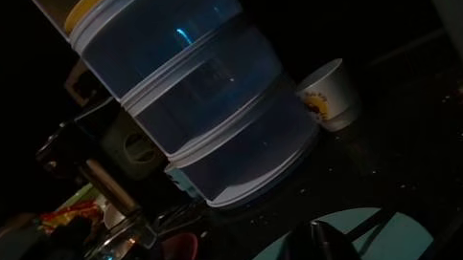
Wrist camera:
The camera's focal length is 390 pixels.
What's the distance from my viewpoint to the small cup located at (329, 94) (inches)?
21.4 in

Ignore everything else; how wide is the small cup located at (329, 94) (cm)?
6.8 cm

